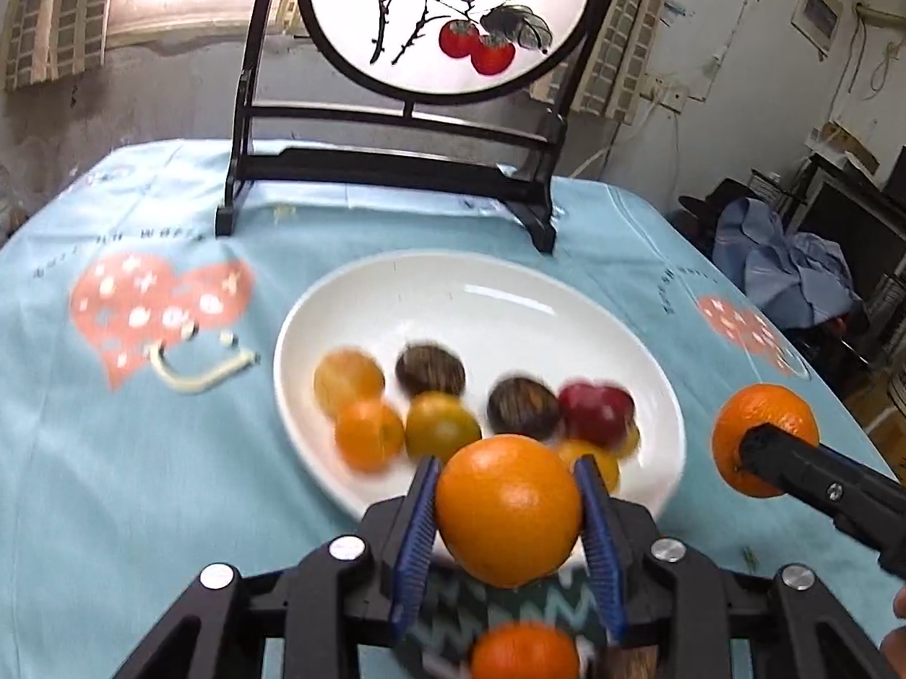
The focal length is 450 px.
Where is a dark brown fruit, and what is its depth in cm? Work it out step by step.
Position in the image: (427, 368)
Edges: (395, 370), (464, 370)
Size in the image = 464 - 395 = 69 px
Real size ≈ 4.1 cm
Distance from the camera = focal length * real size / size in the image = 450 * 4.1 / 69 = 26.7 cm
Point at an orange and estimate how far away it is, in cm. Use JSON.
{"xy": [507, 508], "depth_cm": 9.3}
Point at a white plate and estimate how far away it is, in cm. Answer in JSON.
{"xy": [503, 316], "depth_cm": 35.2}
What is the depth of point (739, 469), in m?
0.147
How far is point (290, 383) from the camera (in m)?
0.213
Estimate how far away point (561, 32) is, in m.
0.364
